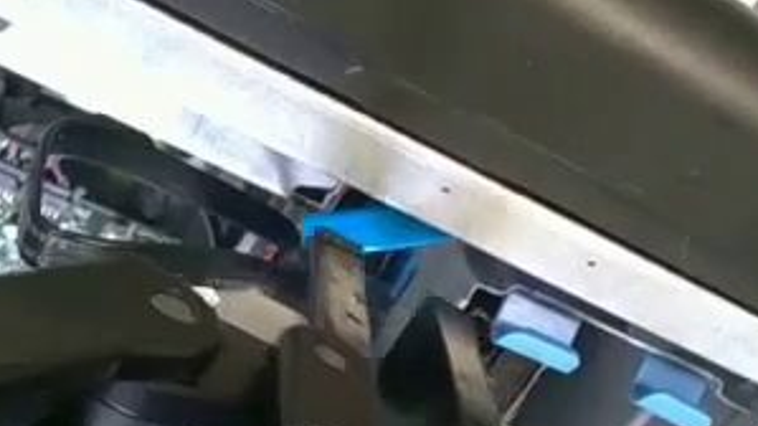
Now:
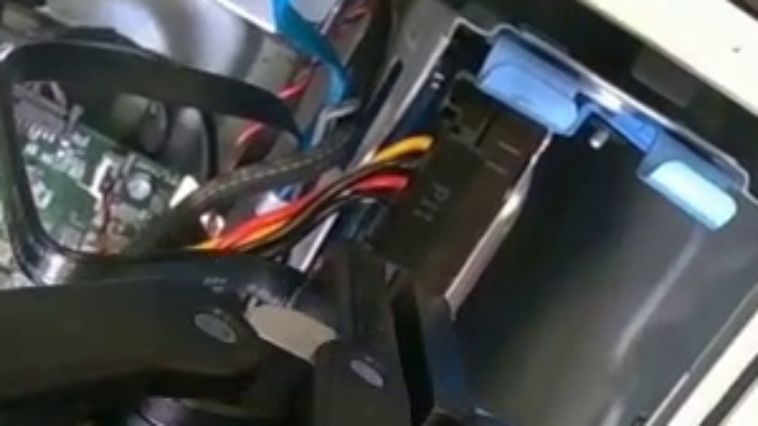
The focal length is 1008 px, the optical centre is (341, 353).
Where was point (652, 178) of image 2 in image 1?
[640, 402]
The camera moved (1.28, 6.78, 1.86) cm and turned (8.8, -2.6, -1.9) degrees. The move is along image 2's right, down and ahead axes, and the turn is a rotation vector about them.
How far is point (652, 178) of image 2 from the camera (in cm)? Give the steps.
Same point in image 1: (640, 402)
Lens distortion: small
With the camera's turn undone = (640, 402) rotated by (-8.8, 2.6, 1.9) degrees = (693, 573)
Disparity in y = 573 - 178 = 395 px
Pixels from centre = 573 - 353 = 220 px
Depth = (focal length * move down - pixels from centre * move ahead) / disparity = (1008 * 6.78 - 220 * 1.86) / 395 = (6834.24 - 409.2) / 395 = 6425.04 / 395 = 16.3 cm
